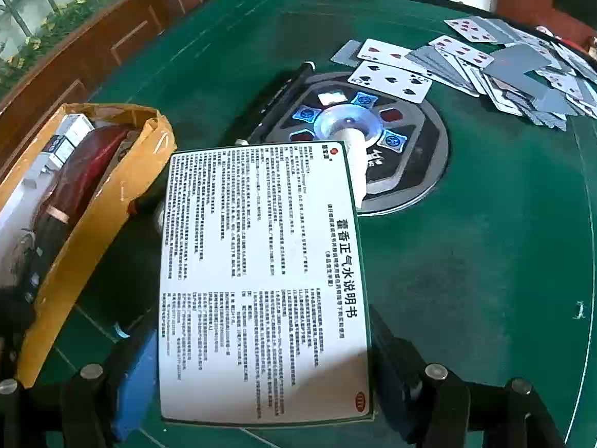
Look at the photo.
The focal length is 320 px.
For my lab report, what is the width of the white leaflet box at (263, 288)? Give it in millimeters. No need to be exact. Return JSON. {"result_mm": 68}
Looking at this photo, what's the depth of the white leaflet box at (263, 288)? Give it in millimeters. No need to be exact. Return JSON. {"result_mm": 101}
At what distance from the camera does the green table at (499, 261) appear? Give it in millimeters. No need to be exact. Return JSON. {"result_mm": 191}
